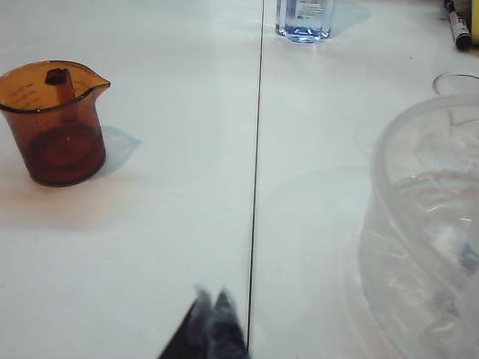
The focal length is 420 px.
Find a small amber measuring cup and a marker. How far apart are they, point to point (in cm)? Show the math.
Small amber measuring cup: pixel (45, 98), depth ≈ 27.0 cm
Marker: pixel (461, 33), depth ≈ 43.3 cm
Gap in the image plane ≈ 35.9 cm
Depth gap = 43.3 - 27.0 = 16.3 cm
Distance = sqrt(gap in the image plane^2 + depth gap^2) = sqrt(35.9^2 + 16.3^2) = 39.4 cm
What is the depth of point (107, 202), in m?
0.261
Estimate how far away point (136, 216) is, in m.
0.253
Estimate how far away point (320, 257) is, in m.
0.235
